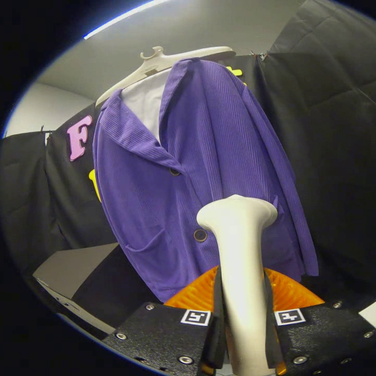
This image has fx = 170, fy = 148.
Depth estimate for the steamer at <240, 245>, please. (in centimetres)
about 11.9 centimetres
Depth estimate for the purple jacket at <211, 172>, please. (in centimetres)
about 26.3 centimetres
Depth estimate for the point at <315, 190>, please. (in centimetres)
about 67.1 centimetres
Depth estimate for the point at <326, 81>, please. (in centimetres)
about 36.8 centimetres
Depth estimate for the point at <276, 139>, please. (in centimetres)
about 25.5 centimetres
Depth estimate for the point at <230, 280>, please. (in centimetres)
about 10.1 centimetres
